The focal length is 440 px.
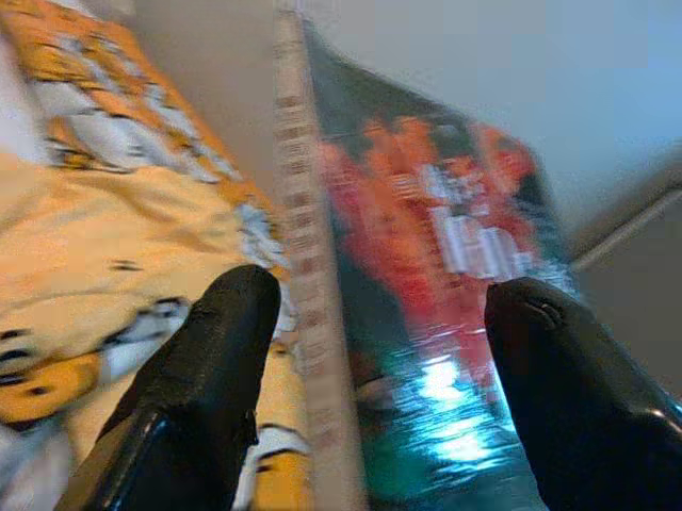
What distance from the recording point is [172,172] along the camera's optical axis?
559 millimetres

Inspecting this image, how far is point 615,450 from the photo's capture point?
0.061m

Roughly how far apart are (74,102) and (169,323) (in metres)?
0.352

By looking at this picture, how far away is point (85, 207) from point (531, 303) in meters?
0.479

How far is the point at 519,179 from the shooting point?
0.180 m

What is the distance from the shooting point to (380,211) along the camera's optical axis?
0.414 feet

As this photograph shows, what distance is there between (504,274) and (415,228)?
68 millimetres

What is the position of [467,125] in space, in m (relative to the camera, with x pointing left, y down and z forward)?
(-0.049, -0.054, 0.176)

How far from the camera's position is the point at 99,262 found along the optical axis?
0.390 meters

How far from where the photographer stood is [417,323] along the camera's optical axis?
12.2 centimetres

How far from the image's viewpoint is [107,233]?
1.430 ft

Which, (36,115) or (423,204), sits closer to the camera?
(423,204)

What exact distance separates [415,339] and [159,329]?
344mm

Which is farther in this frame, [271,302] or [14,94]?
[14,94]

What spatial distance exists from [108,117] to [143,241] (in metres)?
0.218

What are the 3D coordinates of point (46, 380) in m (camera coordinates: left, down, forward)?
(0.200, 0.082, 0.287)

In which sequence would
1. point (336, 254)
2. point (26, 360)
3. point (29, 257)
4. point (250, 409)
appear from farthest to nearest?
1. point (29, 257)
2. point (26, 360)
3. point (336, 254)
4. point (250, 409)

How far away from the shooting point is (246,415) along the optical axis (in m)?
0.075

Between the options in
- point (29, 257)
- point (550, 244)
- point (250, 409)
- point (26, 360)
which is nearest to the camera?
point (250, 409)

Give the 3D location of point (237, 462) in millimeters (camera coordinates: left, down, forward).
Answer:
(18, 34, 72)

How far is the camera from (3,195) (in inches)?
14.59

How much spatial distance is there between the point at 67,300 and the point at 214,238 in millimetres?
242

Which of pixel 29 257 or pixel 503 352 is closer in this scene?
pixel 503 352
